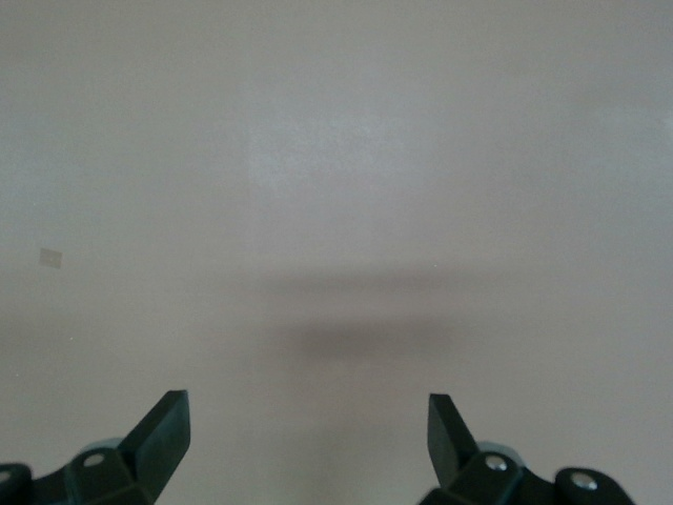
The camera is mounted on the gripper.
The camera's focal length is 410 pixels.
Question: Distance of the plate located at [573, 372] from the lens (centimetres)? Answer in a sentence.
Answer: This photo doesn't show any plate.

Question: Give a pixel on the table, and its distance along the optical axis in centimetres.
Answer: [307, 433], 58.2 cm

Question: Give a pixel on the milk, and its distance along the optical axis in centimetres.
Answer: I don't see any milk in this image.

